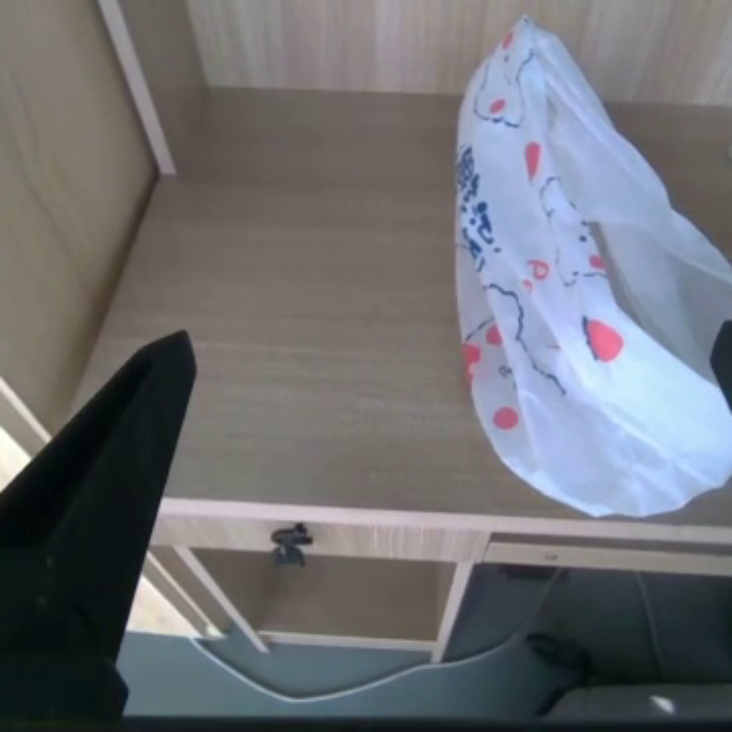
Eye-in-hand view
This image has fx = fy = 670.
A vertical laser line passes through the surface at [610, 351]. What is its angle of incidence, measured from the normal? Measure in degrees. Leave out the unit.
75
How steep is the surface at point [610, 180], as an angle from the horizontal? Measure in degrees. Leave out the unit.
63
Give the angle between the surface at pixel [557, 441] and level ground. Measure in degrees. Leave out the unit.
14
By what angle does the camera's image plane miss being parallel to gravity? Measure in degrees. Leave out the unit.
55
